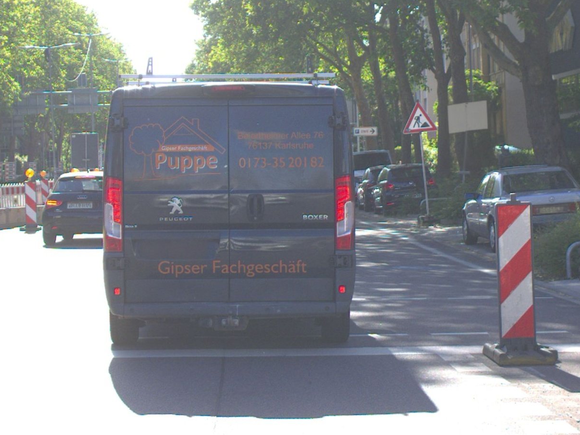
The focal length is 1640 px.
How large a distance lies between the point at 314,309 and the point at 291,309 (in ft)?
0.58

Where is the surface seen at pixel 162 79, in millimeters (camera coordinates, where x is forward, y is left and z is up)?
(13688, 1066, 1150)

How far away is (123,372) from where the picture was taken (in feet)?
39.2

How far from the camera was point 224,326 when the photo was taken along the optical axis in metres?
12.6

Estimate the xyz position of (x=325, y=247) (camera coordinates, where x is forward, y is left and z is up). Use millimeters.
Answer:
(12658, -272, -233)

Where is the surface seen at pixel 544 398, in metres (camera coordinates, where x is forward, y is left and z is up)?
(10.66, -1.65, -1.16)

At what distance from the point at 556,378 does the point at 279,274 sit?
2336 millimetres

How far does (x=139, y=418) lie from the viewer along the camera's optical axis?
9.81m

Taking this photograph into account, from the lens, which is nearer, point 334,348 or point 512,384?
point 512,384

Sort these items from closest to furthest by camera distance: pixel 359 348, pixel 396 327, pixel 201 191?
pixel 201 191
pixel 359 348
pixel 396 327

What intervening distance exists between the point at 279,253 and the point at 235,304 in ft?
1.70

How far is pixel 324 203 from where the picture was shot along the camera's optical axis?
12.6 metres

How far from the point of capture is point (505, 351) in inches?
497

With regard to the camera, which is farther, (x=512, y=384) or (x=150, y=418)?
(x=512, y=384)

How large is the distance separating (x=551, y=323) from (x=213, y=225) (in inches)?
161

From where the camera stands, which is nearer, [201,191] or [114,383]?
[114,383]

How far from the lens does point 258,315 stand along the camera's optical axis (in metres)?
12.6

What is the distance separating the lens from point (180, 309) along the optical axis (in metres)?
12.6

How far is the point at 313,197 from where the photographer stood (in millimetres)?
12622

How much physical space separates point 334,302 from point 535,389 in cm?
213

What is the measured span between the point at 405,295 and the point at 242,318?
6683mm

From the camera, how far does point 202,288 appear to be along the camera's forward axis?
12.6 metres

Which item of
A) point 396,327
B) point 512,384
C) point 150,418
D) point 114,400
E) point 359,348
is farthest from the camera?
point 396,327
